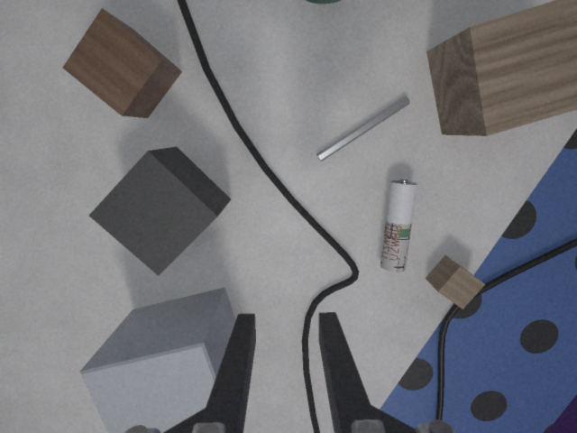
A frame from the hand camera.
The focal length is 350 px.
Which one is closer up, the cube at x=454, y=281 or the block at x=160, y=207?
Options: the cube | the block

the block

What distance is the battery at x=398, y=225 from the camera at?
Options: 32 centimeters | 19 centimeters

19 centimeters

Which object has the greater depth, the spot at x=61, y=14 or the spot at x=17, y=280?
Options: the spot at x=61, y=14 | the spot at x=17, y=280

the spot at x=17, y=280

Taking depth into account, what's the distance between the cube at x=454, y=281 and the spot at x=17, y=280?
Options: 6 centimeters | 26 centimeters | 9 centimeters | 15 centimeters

26 centimeters

